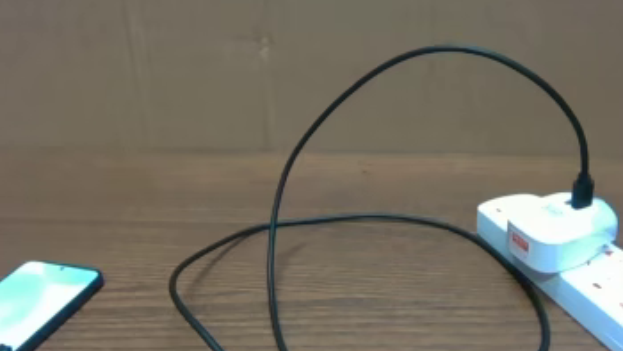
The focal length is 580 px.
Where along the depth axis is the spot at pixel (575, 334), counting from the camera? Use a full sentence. The range from the camera to the spot at pixel (575, 334) is 35.7 centimetres.
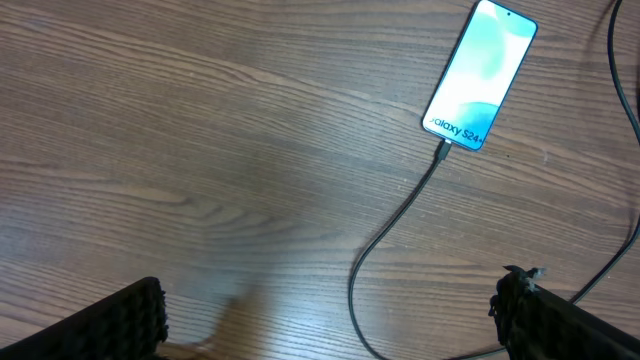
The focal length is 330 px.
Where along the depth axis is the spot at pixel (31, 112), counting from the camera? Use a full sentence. The range from the camera to the spot at pixel (31, 112) is 36.3 centimetres.
